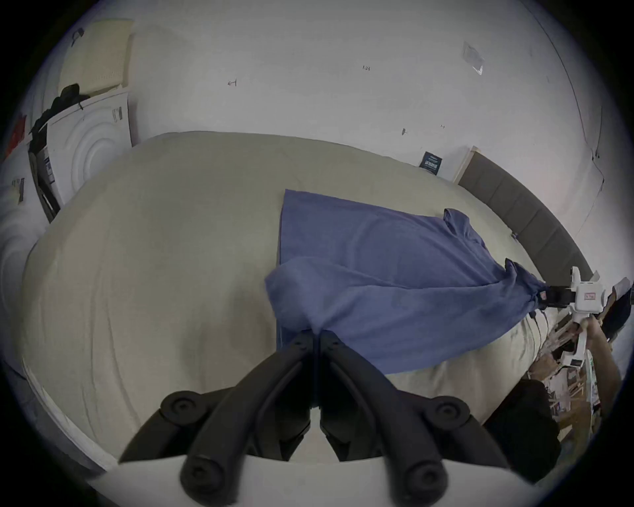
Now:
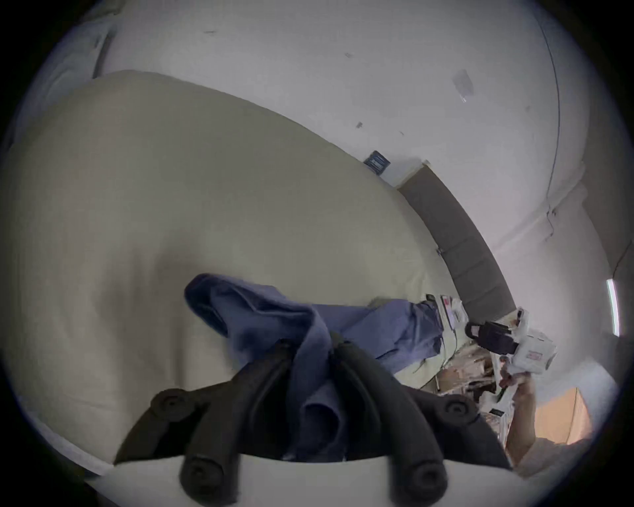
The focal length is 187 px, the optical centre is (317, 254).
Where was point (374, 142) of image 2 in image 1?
[422, 144]
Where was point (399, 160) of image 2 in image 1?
[449, 154]
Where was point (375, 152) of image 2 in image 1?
[427, 153]
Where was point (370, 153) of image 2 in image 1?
[423, 156]
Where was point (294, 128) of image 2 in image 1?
[350, 152]
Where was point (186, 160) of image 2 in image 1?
[281, 201]
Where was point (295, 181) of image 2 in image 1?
[379, 200]
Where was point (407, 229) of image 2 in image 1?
[481, 221]
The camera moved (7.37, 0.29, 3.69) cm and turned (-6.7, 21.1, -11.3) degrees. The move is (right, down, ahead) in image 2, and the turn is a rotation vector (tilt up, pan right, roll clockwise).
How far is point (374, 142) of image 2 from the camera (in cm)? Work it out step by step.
In image 1: (422, 144)
Lens distortion: too large to triangulate
Estimated depth ≈ 102.3 cm
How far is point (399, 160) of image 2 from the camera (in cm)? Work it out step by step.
In image 1: (449, 154)
Lens distortion: too large to triangulate
Estimated depth ≈ 116.5 cm
